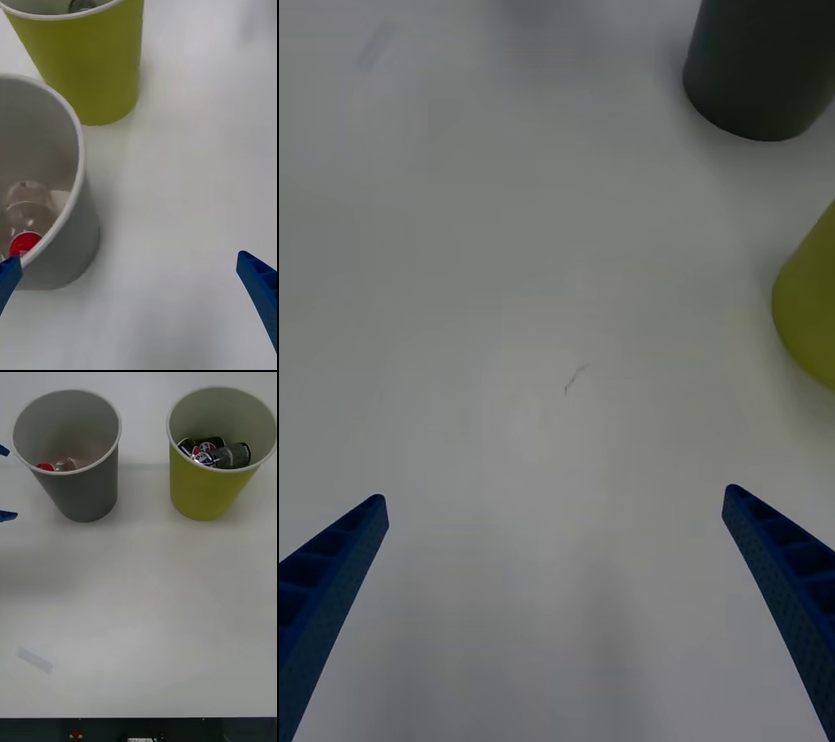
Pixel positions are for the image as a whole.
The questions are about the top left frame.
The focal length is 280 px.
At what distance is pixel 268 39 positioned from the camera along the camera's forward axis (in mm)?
589

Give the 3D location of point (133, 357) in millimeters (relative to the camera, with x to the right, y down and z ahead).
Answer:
(-6, 222, 364)

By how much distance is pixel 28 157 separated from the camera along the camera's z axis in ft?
1.227

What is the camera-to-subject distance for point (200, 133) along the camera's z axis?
500 mm

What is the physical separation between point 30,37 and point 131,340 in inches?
16.05

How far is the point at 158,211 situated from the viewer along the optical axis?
17.47 inches

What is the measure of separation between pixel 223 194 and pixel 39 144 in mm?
284

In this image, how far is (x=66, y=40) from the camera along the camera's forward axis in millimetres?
335

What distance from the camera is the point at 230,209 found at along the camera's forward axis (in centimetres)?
43.7

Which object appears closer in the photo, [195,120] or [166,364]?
[166,364]

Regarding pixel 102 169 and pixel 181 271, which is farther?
pixel 102 169

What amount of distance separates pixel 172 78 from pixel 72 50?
258 mm

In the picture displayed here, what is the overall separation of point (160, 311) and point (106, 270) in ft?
0.306

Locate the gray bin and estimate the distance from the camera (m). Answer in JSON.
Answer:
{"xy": [68, 237], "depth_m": 0.254}

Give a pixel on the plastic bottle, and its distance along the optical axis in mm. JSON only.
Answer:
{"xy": [24, 220], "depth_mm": 391}

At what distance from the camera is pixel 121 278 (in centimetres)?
40.5

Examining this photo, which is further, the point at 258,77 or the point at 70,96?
the point at 258,77

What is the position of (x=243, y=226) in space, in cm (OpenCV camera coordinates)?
(15.7, 6.2, 42.5)

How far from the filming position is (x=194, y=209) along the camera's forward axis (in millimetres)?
441
